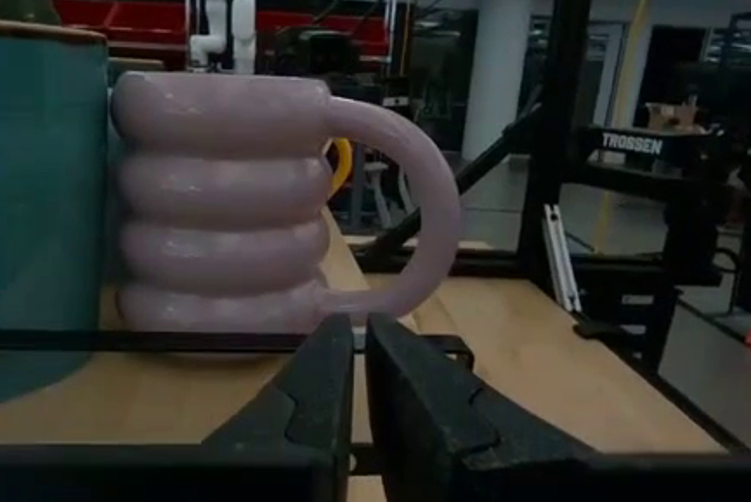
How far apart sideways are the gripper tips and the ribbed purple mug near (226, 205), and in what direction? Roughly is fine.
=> Should be 4 centimeters to the left.
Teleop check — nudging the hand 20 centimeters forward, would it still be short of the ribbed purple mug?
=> No
